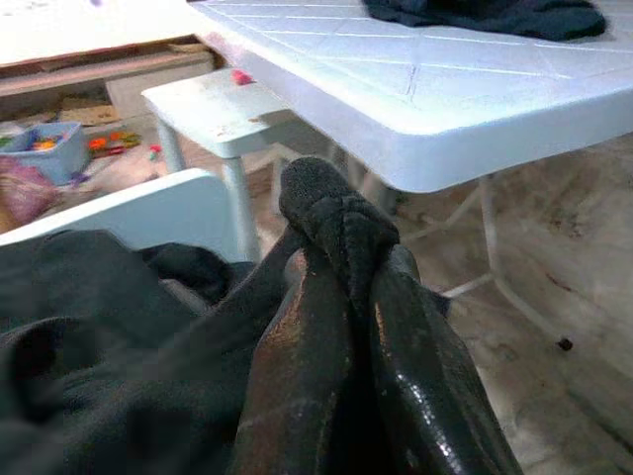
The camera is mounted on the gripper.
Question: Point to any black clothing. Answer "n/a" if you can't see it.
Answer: column 332, row 194

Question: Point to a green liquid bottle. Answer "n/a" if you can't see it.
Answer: n/a

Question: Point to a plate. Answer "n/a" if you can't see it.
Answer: n/a

